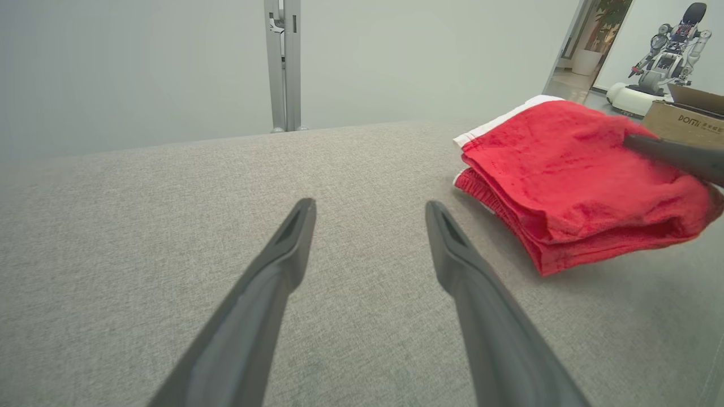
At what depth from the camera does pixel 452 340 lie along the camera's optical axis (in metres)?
0.166

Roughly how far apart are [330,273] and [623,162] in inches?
10.06

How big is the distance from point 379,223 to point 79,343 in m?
0.201

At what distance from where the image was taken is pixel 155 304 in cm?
15.8

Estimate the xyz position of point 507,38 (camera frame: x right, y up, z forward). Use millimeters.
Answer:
(478, 512, 886)

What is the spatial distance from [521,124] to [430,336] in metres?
0.224

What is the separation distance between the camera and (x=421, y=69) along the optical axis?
819mm

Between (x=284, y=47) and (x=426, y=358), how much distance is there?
68.5 centimetres

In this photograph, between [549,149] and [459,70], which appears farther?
[459,70]

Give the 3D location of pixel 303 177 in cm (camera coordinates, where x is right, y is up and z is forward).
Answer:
(-6.0, 1.7, 28.6)

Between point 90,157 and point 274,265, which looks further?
point 90,157

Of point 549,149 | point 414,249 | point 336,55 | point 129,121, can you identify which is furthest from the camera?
point 336,55

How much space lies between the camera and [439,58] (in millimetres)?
828

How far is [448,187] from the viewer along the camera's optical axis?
301mm

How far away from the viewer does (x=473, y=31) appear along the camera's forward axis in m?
0.824

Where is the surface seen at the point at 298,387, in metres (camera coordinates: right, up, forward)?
(-0.031, -0.097, 0.135)

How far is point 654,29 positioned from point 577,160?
392.0 centimetres

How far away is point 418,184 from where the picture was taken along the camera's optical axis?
29.9 cm

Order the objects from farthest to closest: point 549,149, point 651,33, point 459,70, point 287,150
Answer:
point 651,33 → point 459,70 → point 287,150 → point 549,149

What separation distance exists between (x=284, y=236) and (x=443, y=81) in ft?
3.023

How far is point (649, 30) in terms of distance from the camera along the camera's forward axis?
2.592 meters

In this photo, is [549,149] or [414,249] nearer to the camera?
[414,249]

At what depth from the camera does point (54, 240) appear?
0.606ft
